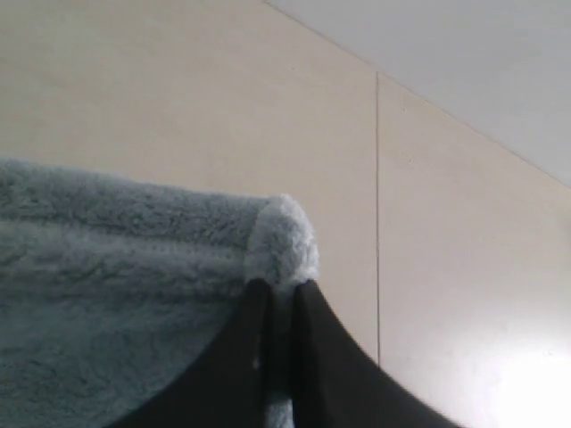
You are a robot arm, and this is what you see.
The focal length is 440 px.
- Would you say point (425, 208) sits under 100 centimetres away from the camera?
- yes
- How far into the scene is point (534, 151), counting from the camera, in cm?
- 81.4 centimetres
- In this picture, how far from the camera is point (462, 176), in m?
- 0.722 metres
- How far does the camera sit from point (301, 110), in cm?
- 57.9 centimetres
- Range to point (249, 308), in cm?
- 9.8 centimetres
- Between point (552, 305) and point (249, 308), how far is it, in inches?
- 31.4 inches
